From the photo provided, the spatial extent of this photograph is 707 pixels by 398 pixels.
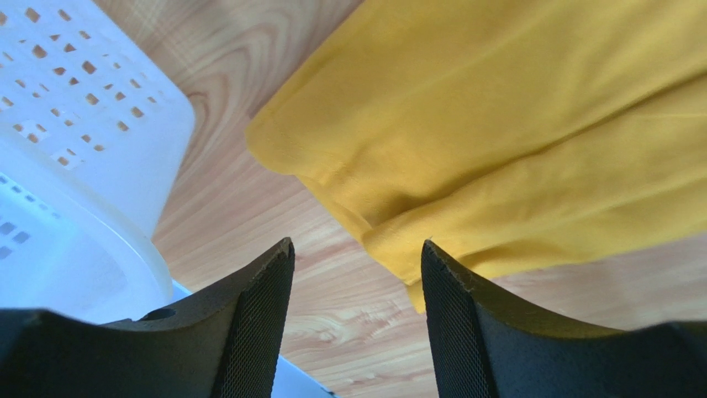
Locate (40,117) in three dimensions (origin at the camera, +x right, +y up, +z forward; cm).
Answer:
(-9.6, 2.6, 10.7)

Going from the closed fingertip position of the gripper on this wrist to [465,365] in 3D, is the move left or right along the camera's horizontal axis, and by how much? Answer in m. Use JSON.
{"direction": "right", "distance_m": 0.026}

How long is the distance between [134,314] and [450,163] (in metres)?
0.156

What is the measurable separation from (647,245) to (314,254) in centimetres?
20.3

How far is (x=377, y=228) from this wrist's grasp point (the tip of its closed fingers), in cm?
6.3

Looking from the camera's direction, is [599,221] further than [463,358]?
Yes

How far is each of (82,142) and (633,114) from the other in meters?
0.220

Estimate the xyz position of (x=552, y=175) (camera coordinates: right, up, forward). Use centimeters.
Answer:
(10.0, 1.4, 18.5)

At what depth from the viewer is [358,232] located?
0.729 feet

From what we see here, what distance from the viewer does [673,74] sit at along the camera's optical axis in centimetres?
14.9

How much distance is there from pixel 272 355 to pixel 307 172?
10.7 centimetres

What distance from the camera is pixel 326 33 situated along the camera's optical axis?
0.159 metres

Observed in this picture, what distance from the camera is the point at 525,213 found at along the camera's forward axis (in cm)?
19.2

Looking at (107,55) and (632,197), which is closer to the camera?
(107,55)

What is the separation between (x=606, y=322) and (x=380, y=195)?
7.54 inches

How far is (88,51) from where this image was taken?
0.140 meters

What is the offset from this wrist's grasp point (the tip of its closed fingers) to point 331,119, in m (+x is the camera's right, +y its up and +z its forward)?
(-0.012, 0.059, 0.023)

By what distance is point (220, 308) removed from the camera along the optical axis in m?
0.078

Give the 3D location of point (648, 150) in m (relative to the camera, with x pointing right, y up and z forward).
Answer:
(0.139, 0.025, 0.170)

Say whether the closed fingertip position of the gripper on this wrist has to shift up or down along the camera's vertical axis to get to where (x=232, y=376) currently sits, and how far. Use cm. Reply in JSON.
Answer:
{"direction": "down", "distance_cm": 1.8}

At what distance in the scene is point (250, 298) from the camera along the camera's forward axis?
8.9 cm

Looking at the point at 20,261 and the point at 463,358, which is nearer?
the point at 463,358

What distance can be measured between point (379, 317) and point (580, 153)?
184mm

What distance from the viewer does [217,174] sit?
0.715ft

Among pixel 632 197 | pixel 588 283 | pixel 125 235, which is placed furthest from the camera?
pixel 588 283

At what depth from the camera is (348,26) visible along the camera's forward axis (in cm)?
15.2

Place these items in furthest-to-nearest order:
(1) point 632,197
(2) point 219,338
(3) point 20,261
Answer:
(3) point 20,261
(1) point 632,197
(2) point 219,338
